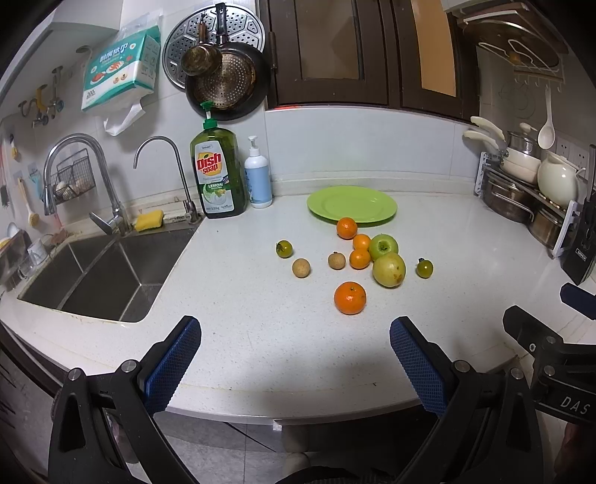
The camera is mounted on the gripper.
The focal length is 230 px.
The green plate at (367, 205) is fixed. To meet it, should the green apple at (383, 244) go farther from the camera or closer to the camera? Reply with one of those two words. farther
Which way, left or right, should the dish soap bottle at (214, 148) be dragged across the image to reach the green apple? right
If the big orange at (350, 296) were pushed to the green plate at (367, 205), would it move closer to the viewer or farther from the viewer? farther
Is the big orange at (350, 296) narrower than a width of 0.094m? yes
